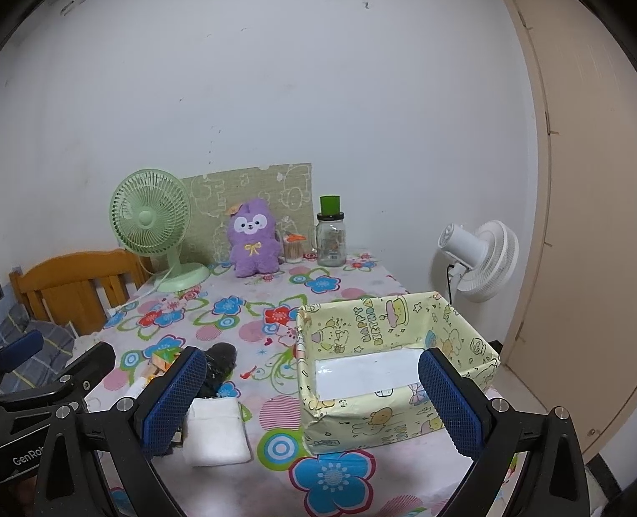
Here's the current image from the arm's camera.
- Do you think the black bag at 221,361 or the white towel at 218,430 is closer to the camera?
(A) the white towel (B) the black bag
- (A)
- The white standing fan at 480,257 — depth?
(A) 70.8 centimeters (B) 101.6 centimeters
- (A)
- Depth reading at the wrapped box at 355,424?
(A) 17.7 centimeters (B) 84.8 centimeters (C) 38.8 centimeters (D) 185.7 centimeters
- (A)
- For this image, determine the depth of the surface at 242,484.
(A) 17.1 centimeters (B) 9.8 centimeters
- (A)
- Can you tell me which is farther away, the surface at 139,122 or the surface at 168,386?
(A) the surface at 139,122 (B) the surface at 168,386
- (A)
